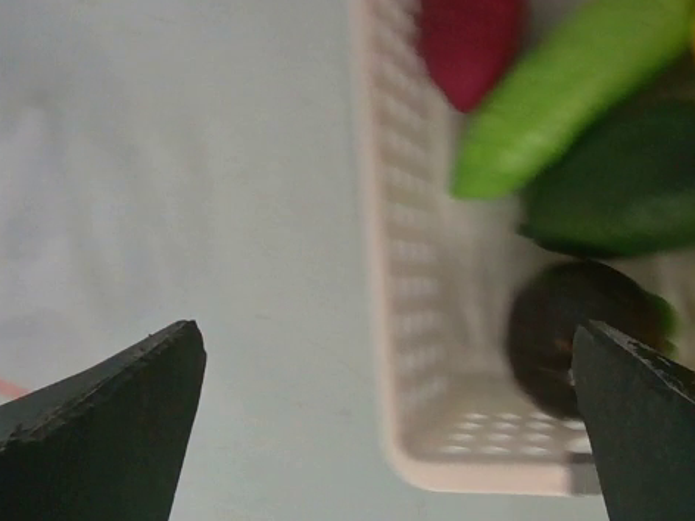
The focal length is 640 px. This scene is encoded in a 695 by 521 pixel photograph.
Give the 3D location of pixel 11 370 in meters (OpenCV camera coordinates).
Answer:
(-0.208, 0.068, 0.405)

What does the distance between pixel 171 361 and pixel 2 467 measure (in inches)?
2.19

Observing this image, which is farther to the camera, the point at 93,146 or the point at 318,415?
the point at 93,146

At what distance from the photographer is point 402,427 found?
230 millimetres

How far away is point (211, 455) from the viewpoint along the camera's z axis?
13.84 inches

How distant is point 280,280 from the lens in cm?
33.9

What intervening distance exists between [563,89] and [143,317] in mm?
257

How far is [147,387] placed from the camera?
0.120m

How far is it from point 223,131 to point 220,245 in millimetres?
62

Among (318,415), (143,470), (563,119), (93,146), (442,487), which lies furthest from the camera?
(93,146)

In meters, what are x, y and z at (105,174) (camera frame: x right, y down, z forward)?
(-0.141, -0.051, 0.382)

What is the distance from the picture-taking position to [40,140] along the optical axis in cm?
40.1

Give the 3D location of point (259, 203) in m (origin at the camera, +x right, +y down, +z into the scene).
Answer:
(-0.046, -0.030, 0.345)

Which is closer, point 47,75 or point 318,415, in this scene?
point 318,415

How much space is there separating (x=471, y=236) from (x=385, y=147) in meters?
0.075

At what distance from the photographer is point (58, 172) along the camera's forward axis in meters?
0.395

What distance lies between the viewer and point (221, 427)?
1.148 ft

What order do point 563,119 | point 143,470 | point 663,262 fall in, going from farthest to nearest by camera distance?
point 663,262 > point 563,119 > point 143,470

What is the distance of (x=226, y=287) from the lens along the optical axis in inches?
13.81

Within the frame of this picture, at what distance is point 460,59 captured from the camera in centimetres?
25.8

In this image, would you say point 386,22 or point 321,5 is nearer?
point 386,22

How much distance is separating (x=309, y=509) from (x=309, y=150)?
0.187m

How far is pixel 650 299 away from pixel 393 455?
0.112 m
